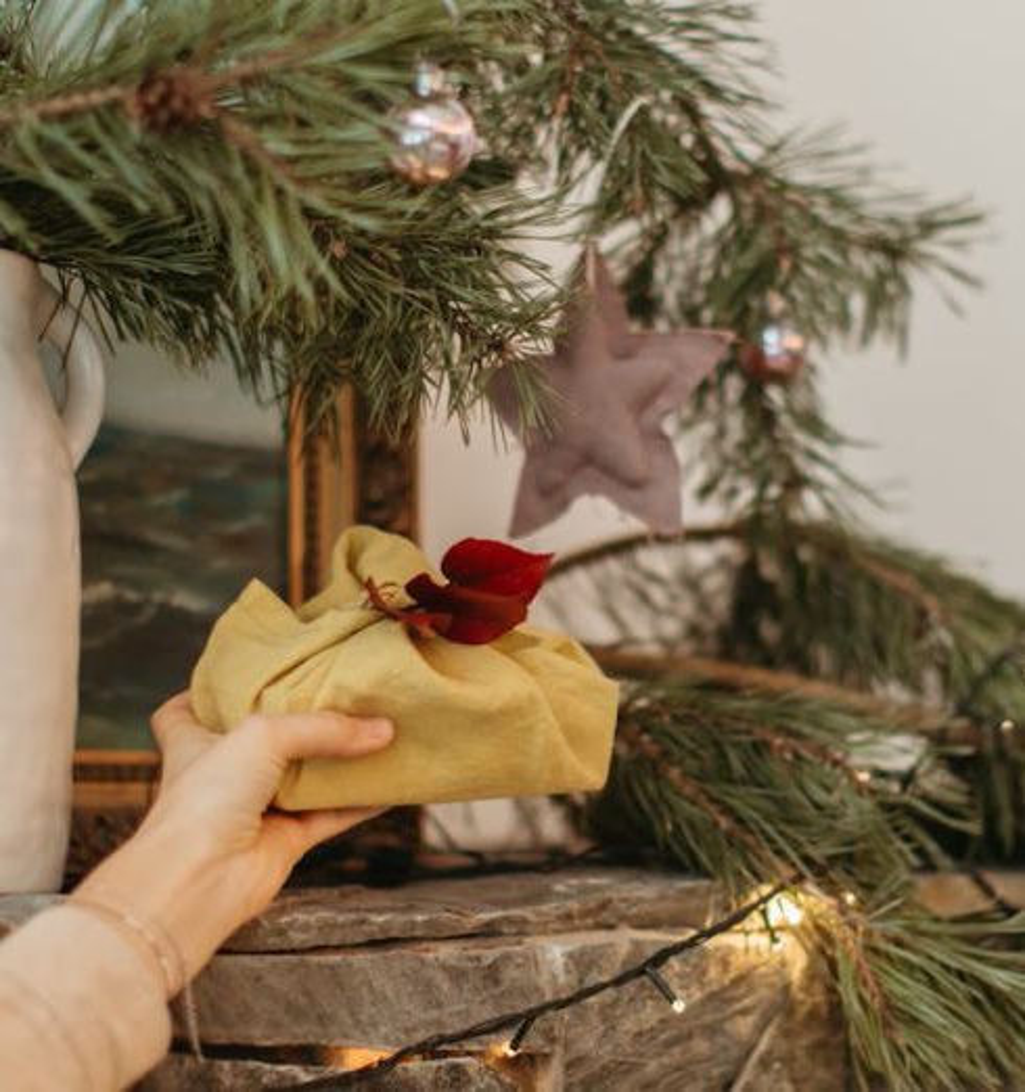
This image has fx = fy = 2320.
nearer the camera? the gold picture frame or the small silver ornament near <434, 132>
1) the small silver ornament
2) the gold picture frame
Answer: 1)
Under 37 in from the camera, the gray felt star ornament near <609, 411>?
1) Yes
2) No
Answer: 2)
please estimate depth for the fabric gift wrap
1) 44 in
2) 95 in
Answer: 1)
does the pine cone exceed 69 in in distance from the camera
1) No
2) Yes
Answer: 1)
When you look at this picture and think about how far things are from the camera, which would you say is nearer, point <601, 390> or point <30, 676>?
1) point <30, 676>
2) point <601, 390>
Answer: 1)
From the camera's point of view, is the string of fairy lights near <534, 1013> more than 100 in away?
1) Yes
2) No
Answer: 2)
